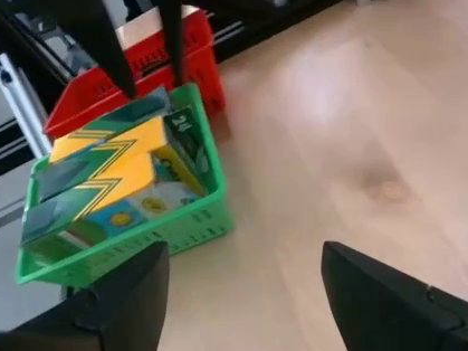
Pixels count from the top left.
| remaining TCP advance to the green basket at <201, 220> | 0.118 m |
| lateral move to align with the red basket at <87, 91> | 0.142 m left |
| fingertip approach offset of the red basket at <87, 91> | 0.286 m |
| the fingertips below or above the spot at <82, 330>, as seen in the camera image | above |
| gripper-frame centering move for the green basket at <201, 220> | 0.020 m left, 0.042 m down |
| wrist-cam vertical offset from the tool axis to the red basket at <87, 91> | 0.026 m up |
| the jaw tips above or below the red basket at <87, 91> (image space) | below |
